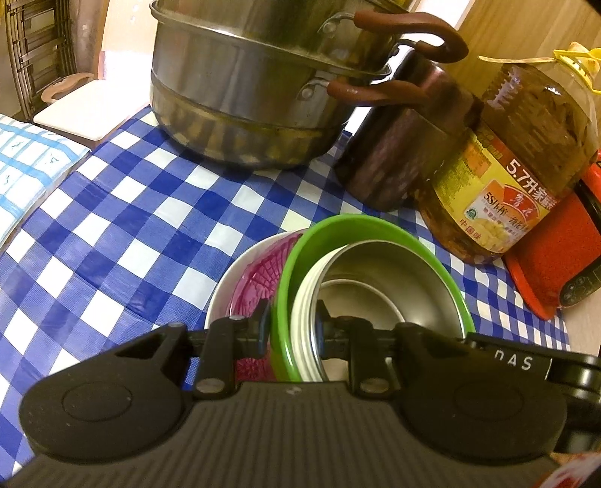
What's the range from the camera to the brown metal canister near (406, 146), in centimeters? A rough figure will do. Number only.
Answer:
29
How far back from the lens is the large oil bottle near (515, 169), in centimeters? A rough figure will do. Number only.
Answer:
22
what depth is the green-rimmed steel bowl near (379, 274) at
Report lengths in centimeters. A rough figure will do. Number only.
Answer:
18
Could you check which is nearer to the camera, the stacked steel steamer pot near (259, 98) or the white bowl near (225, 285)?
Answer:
white bowl
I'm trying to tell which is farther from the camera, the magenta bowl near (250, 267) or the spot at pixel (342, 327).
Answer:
magenta bowl near (250, 267)
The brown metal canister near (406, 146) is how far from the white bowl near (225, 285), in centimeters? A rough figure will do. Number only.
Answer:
24
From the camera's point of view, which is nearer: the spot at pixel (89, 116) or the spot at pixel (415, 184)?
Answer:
spot at pixel (415, 184)
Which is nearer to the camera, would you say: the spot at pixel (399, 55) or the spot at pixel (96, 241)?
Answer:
spot at pixel (96, 241)
